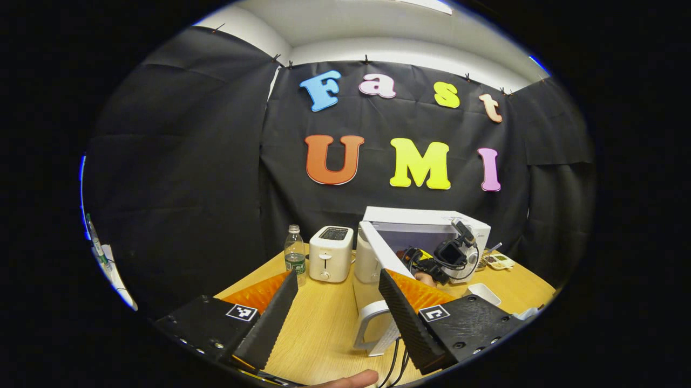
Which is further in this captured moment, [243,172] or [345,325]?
[243,172]

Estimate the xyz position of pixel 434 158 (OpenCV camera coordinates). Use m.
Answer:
(0.483, -0.224, 0.809)

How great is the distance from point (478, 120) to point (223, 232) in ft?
5.134

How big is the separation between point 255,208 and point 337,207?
419 millimetres

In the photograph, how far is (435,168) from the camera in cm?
81.1

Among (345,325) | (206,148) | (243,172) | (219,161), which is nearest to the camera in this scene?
(345,325)

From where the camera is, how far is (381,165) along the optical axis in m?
0.841

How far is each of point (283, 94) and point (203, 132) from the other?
1.789ft

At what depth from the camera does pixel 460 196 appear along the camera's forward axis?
0.783 meters

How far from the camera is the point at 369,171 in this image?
0.846m

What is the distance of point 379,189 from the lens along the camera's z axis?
0.843 m

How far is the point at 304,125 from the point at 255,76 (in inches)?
19.02

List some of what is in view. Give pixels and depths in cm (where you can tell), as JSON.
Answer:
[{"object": "white microwave", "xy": [432, 218], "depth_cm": 49.3}, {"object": "small white dish", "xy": [483, 292]}, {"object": "white toaster", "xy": [330, 260], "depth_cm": 45.6}, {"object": "clear water bottle", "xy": [295, 257]}, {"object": "wooden table", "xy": [318, 333]}]

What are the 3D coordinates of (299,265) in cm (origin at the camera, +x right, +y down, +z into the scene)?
(-11.8, 21.2, 41.7)

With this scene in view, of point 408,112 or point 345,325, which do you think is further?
point 408,112

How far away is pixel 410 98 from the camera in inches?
31.72

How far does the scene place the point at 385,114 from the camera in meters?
0.832

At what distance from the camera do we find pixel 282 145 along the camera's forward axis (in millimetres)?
819
